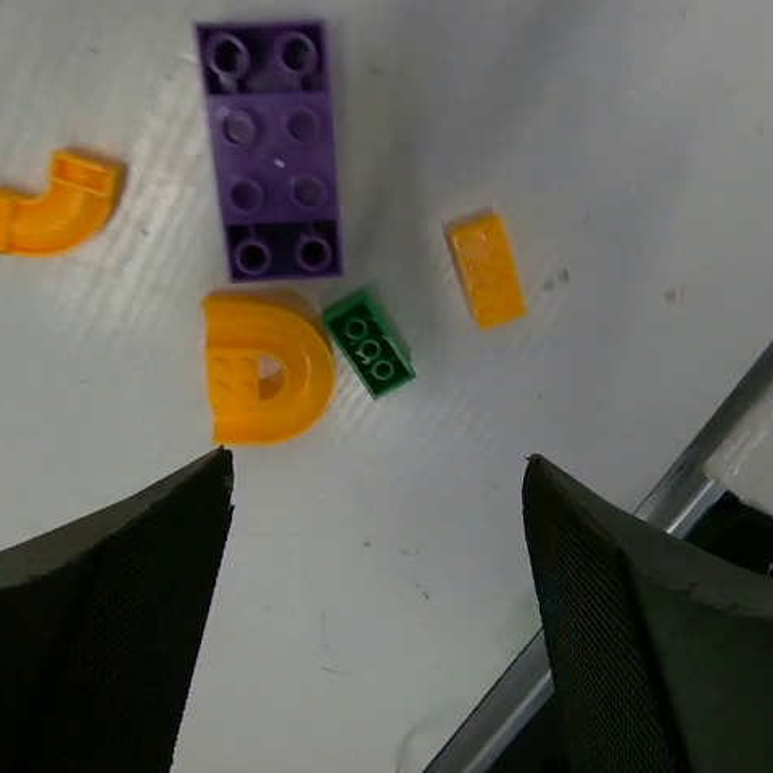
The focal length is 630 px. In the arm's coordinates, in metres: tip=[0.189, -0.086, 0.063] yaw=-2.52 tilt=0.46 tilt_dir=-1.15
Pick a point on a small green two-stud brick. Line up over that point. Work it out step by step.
Small green two-stud brick: pixel (371, 342)
Going straight down, the gripper lands at: (366, 374)
Gap right in the picture: about 0.001 m
Gap up in the picture: about 0.009 m
Picture right, in the arm's axes = (cos(yaw), sin(yaw)) = (cos(-2.52), sin(-2.52)) = (-0.813, -0.582)
Picture up, in the arm's axes = (-sin(yaw), cos(yaw)) = (0.582, -0.813)
Move = gap right * picture right + gap up * picture up = 0.001 * (-0.813, -0.582) + 0.009 * (0.582, -0.813) = (0.004, -0.008) m
Goal = tip + move = (0.189, -0.086) + (0.004, -0.008) = (0.193, -0.094) m
Length of the move = sqrt(0.004^2 + (-0.008)^2) = 0.009 m
Lined up to begin with (within 0.02 m)? 0.009 < 0.02, so yes
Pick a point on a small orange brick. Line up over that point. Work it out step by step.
Small orange brick: pixel (485, 269)
Going straight down, the gripper lands at: (366, 374)
Gap right in the picture: about 0.036 m
Gap up in the picture: about 0.032 m
Picture right, in the arm's axes = (cos(yaw), sin(yaw)) = (cos(-2.52), sin(-2.52)) = (-0.813, -0.582)
Picture up, in the arm's axes = (-sin(yaw), cos(yaw)) = (0.582, -0.813)
Move = gap right * picture right + gap up * picture up = 0.036 * (-0.813, -0.582) + 0.032 * (0.582, -0.813) = (-0.011, -0.047) m
Goal = tip + move = (0.189, -0.086) + (-0.011, -0.047) = (0.178, -0.133) m
Length of the move = sqrt((-0.011)^2 + (-0.047)^2) = 0.048 m
Lined up to begin with (within 0.02 m)? 0.048 >= 0.02, so no
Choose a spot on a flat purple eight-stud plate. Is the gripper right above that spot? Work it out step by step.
Flat purple eight-stud plate: pixel (271, 148)
Going straight down, the gripper lands at: (366, 374)
Gap right in the picture: about -0.023 m
Gap up in the picture: about 0.067 m
Picture right, in the arm's axes = (cos(yaw), sin(yaw)) = (cos(-2.52), sin(-2.52)) = (-0.813, -0.582)
Picture up, in the arm's axes = (-sin(yaw), cos(yaw)) = (0.582, -0.813)
Move = gap right * picture right + gap up * picture up = -0.023 * (-0.813, -0.582) + 0.067 * (0.582, -0.813) = (0.058, -0.041) m
Goal = tip + move = (0.189, -0.086) + (0.058, -0.041) = (0.247, -0.127) m
Length of the move = sqrt(0.058^2 + (-0.041)^2) = 0.071 m
Lined up (within 0.02 m)? 0.071 >= 0.02, so no
